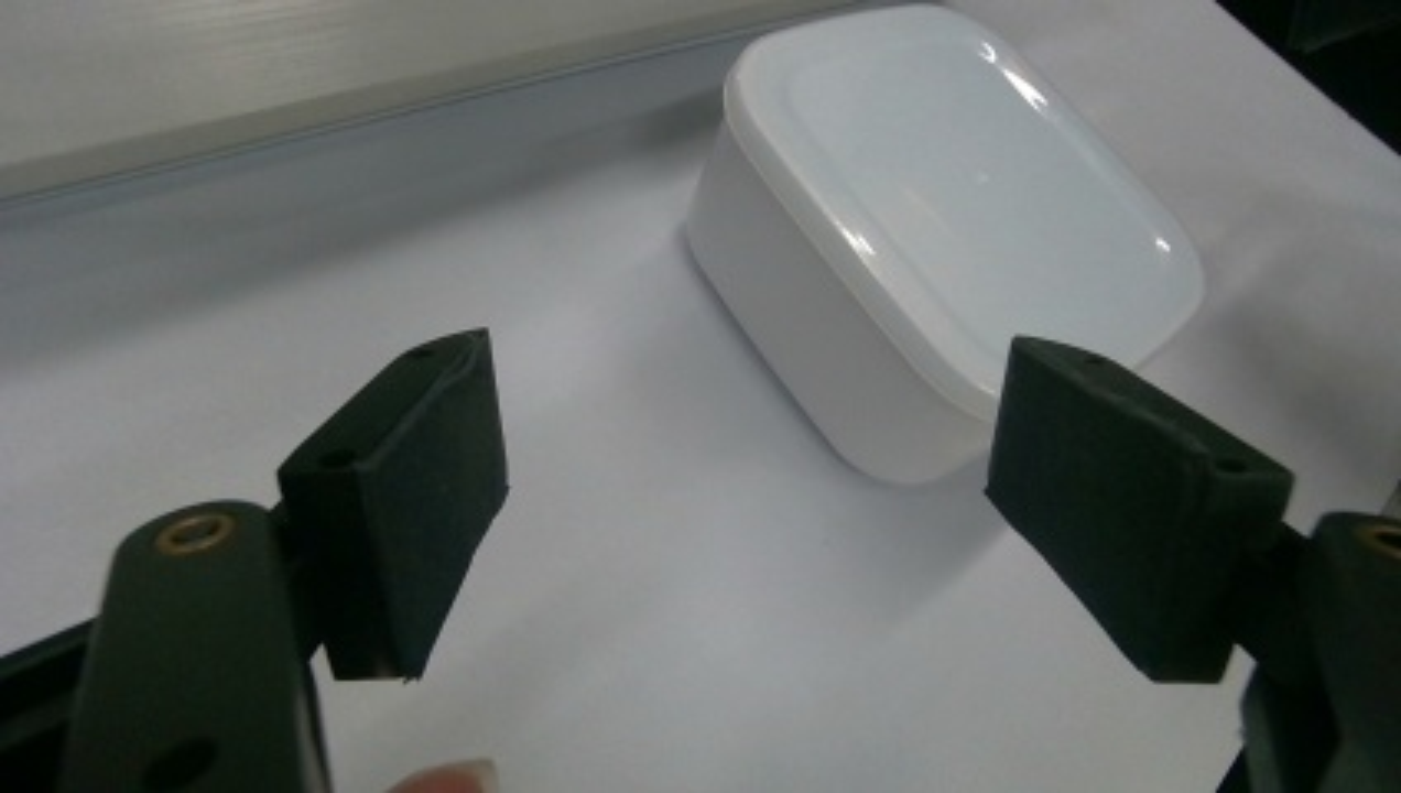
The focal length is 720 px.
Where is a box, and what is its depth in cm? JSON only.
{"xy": [923, 213], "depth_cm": 17.8}
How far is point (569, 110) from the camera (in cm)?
24.6
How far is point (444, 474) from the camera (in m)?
0.09
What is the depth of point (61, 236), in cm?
17.4
